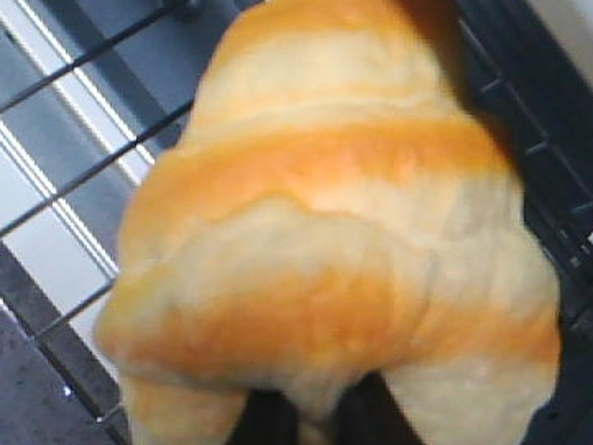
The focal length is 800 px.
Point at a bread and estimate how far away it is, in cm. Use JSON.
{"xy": [332, 235], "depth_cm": 10.5}
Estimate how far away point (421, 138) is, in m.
0.115
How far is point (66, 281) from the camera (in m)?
0.206
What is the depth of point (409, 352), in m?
0.108
